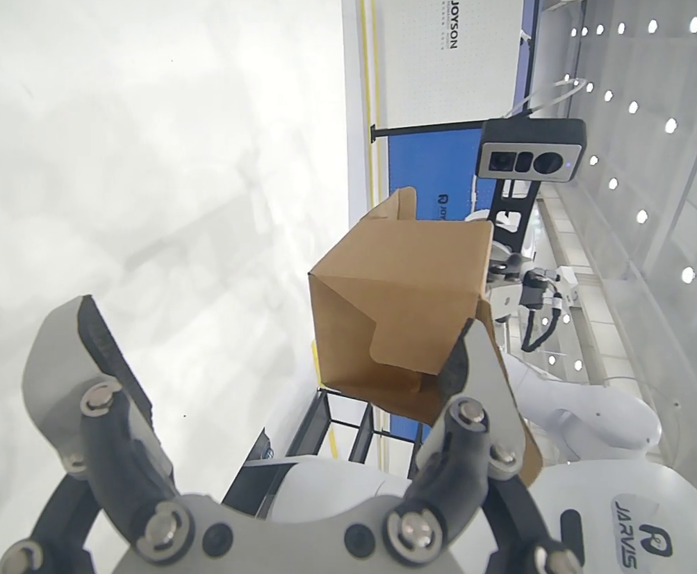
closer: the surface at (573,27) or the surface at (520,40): the surface at (520,40)
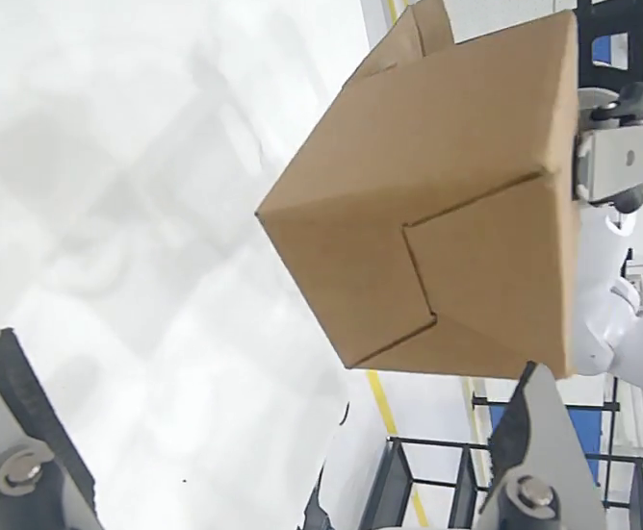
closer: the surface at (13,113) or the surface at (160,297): the surface at (13,113)
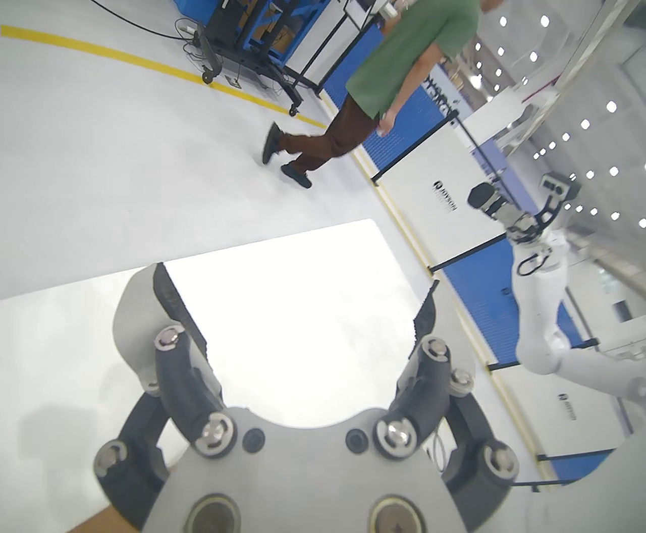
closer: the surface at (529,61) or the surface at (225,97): the surface at (225,97)
